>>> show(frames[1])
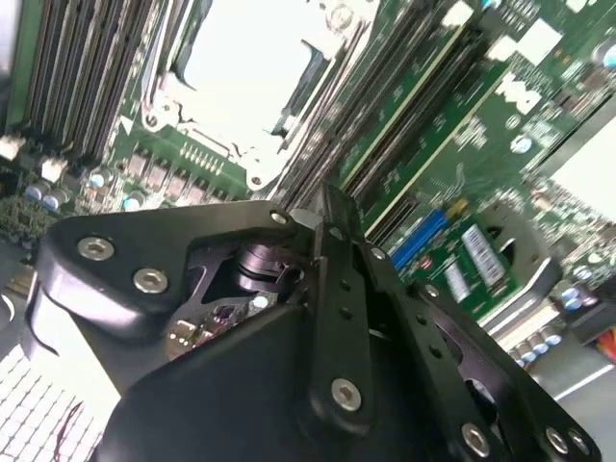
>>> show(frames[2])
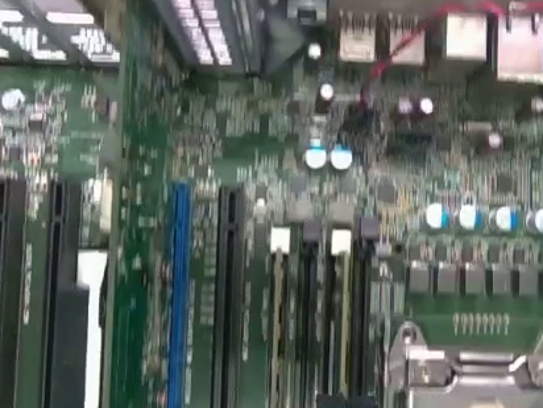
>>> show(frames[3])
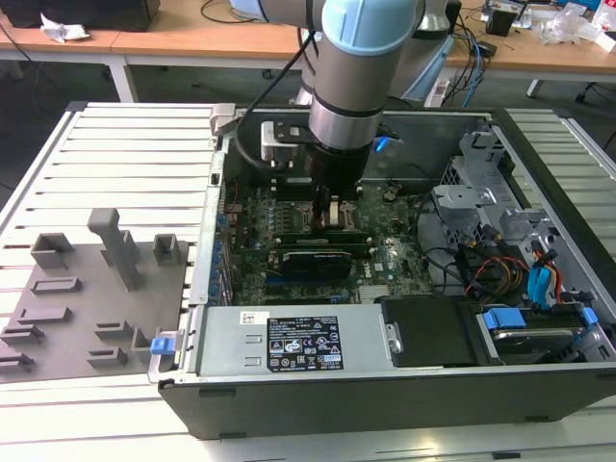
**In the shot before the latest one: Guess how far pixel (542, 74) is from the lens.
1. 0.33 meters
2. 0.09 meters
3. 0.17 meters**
3

